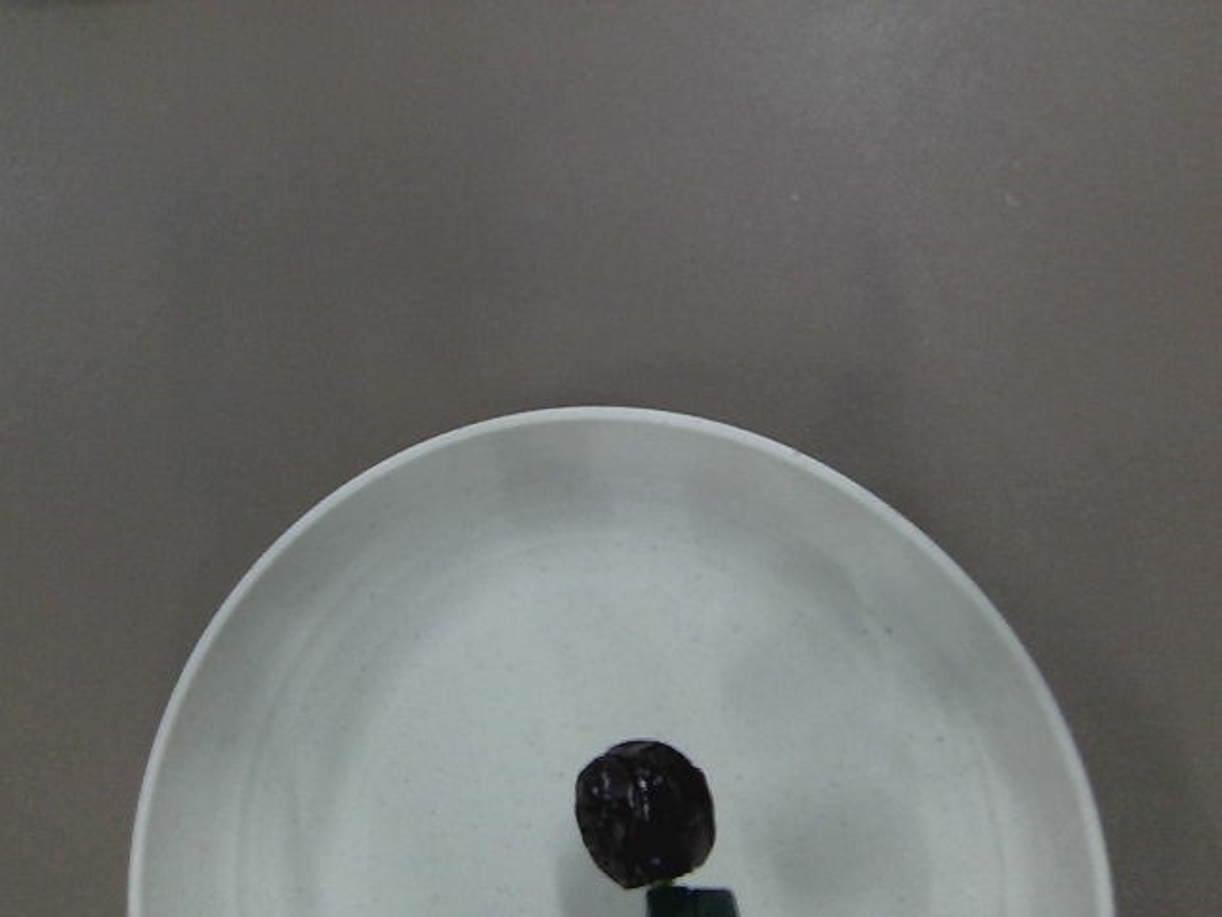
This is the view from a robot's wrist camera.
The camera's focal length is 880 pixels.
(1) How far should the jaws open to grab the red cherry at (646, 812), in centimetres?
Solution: 2.5 centimetres
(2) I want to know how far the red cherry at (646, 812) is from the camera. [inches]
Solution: 6.3 inches
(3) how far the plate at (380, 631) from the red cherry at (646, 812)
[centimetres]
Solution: 8.1 centimetres
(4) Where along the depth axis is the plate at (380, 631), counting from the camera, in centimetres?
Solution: 20.8 centimetres
